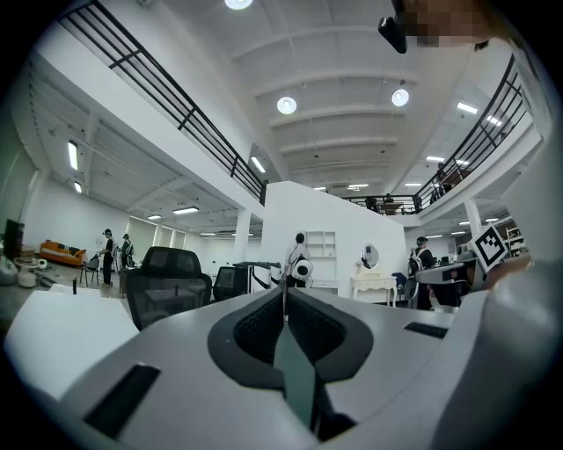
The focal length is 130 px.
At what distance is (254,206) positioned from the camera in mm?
3539

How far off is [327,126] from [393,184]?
16.603ft

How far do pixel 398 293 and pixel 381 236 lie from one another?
1452 millimetres

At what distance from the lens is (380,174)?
6466 millimetres

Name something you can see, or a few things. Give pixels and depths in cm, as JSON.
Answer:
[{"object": "chair", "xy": [166, 283], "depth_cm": 57.2}]

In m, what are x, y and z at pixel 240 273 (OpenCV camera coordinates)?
(-0.720, 0.856, 2.148)

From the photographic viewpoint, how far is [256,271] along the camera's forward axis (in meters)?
2.296

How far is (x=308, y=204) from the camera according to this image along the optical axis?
358.6 centimetres

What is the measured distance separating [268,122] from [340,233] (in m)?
4.808

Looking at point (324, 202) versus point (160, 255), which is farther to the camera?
point (324, 202)

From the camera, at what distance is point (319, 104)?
3.610 meters

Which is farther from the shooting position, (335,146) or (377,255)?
(335,146)

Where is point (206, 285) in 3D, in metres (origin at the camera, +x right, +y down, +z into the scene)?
(-0.495, 0.398, 0.750)

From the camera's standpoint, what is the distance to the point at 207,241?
6.504m

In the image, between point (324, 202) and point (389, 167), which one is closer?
point (324, 202)

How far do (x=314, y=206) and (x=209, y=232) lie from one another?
501.6 centimetres

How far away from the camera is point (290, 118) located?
420.8cm

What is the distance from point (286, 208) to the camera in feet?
12.524
